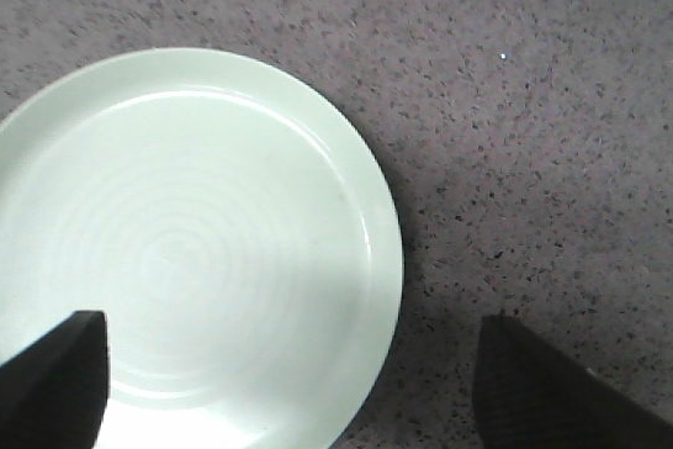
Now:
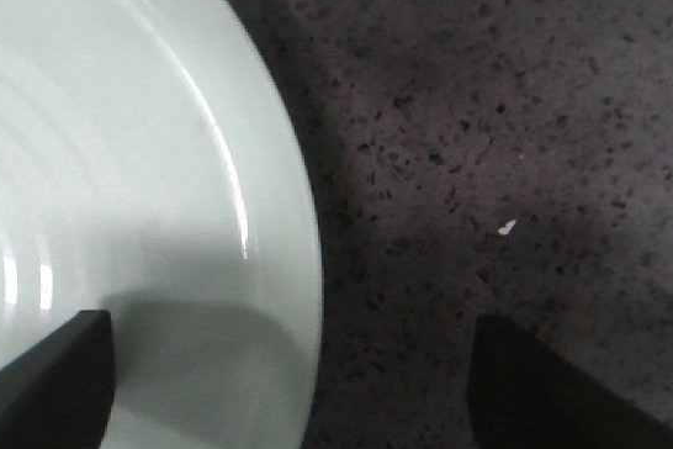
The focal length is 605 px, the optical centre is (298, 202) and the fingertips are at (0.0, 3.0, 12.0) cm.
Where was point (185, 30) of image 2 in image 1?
[342, 157]
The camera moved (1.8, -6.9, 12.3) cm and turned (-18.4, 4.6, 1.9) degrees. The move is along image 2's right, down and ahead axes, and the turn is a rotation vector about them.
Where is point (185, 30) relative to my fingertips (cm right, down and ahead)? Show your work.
Match in image 1: (342, 157)
Lens distortion: small
Without the rotation = (342, 157) rotated by (18.4, -4.6, -1.9) degrees = (289, -51)
Disparity in x = 289 - 185 = 104 px
Pixels from centre = 289 - 298 = -9 px
Depth = (focal length * move right - pixels from centre * move ahead) / disparity = (605 * 1.8 - (-9) * 12.3) / 104 = (1089 - (-110.7)) / 104 = 1199.7 / 104 = 11.5 cm
Right of the camera = (x - centre x) * depth / focal length = (185 - 298) * 11.5 / 605 = -2.1 cm
Down from the camera = (y - centre y) * depth / focal length = (30 - 202) * 11.5 / 605 = -3.3 cm
Offset = (right, down, depth) - fingertips = (-2.1, -3.3, 11.5) - (0.0, 3.0, 12.0) = (-2.1, -6.3, -0.5) cm
Between the fingers? no
